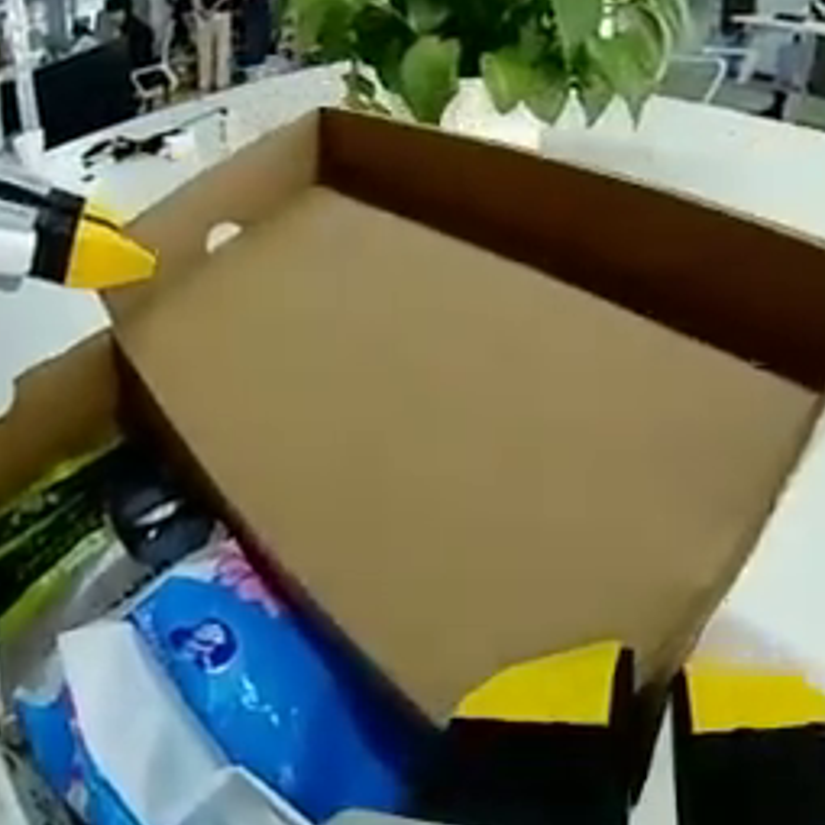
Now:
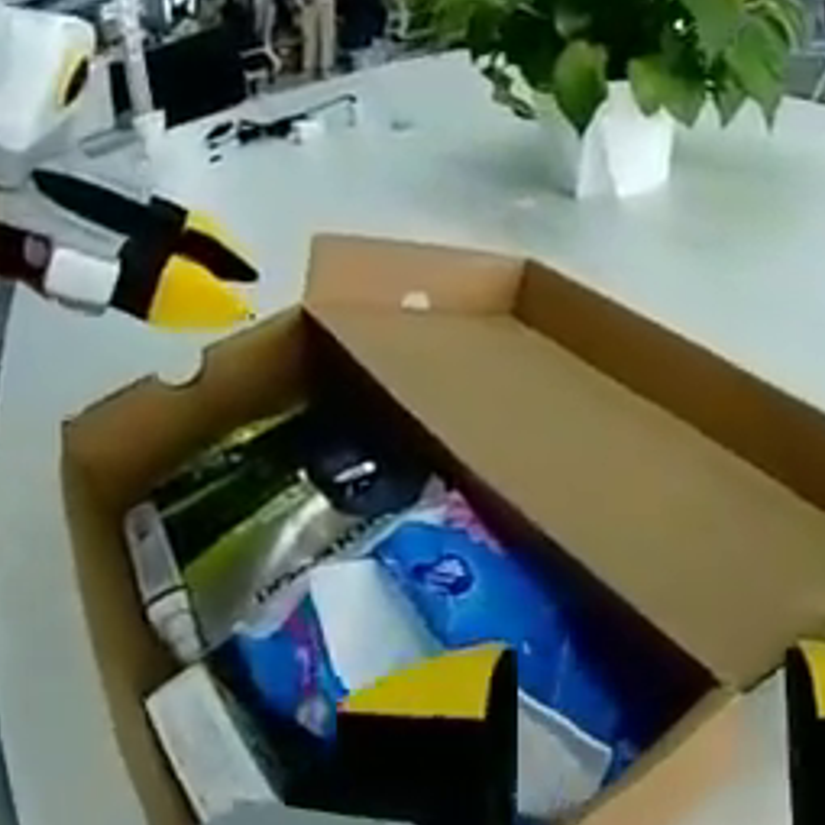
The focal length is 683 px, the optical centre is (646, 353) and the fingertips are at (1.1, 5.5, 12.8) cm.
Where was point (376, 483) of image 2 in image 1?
[173, 527]
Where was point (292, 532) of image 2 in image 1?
[87, 583]
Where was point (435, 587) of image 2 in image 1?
[192, 656]
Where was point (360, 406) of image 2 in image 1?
[161, 439]
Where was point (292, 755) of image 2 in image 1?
out of view
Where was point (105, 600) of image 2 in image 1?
out of view
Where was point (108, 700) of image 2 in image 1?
out of view
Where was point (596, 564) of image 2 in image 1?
[363, 630]
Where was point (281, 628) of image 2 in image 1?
[58, 697]
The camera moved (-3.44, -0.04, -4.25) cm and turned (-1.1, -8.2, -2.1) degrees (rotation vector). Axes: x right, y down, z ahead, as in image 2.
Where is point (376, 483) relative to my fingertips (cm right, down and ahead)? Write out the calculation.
In image 1: (173, 527)
Lens distortion: too large to triangulate
Estimated depth ≈ 27.5 cm
Right of the camera ≈ -11.7 cm
Down from the camera ≈ 5.6 cm
From the fingertips = (right, down, depth) - fingertips = (-11.7, 5.6, 27.5) - (1.1, 5.5, 12.8) = (-12.8, 0.1, 14.7) cm
Would the fingertips close on that exact spot? no
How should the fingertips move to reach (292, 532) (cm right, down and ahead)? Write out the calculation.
In image 1: (87, 583)
Lens distortion: too large to triangulate
Estimated depth ≈ 25.1 cm
Right of the camera ≈ -14.8 cm
Down from the camera ≈ 7.5 cm
From the fingertips = (right, down, depth) - fingertips = (-14.8, 7.5, 25.1) - (1.1, 5.5, 12.8) = (-15.9, 2.0, 12.3) cm
Would the fingertips close on that exact spot? no
